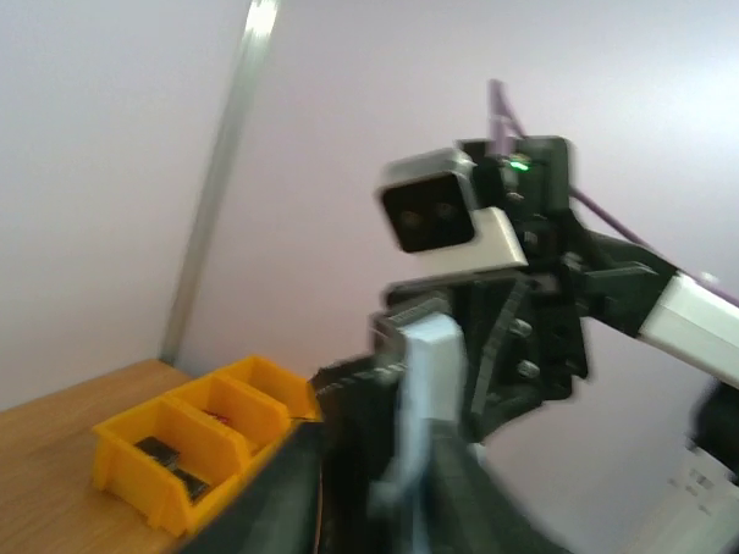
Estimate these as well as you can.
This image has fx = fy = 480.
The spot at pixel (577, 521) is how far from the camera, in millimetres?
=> 769 mm
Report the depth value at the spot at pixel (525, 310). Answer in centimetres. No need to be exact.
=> 22 cm
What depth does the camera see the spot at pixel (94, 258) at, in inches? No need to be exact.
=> 28 in
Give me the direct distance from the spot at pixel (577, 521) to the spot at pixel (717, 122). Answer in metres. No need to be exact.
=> 0.63 m
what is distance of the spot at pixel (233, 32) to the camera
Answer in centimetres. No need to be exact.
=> 80 cm
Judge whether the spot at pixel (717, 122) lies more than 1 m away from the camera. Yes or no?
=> no
